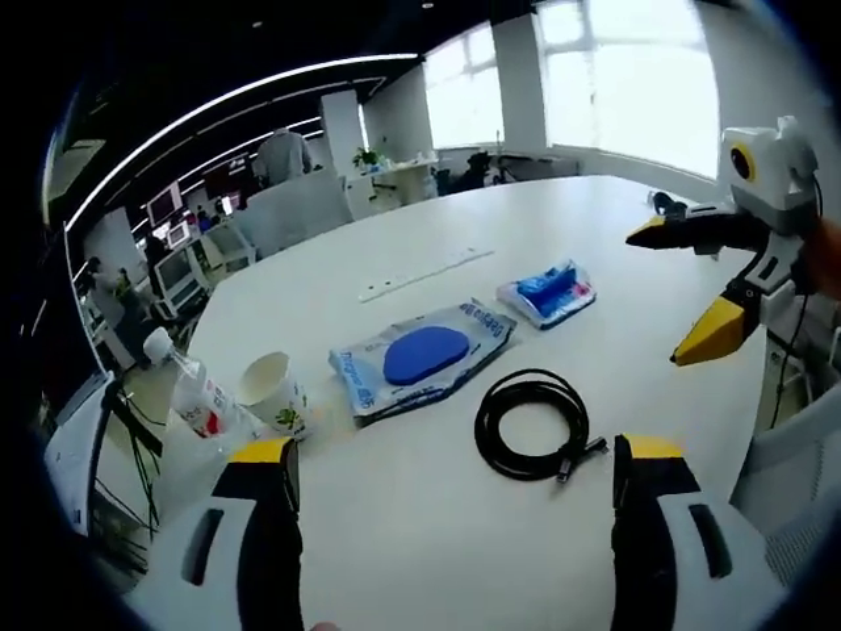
From the camera's view, would pushing the small blue packet at (x=547, y=296) on its left side make it slide toward the wipes pack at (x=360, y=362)?
no
If your eyes travel up the frame, which of the small blue packet at (x=547, y=296) or the paper cup is the final one they meet?
the small blue packet
Put a dot at the midpoint of the paper cup and the small blue packet at (x=547, y=296): is the paper cup to the dot's left or right?
left
If a spotlight crossed the photo starting at the right edge, would it light the paper cup before or after lighting the centre?
after
Suppose the wrist-camera picture is spun 180 degrees. Of the small blue packet at (x=547, y=296) or the paper cup, which ends up closer to the image's bottom?
the small blue packet
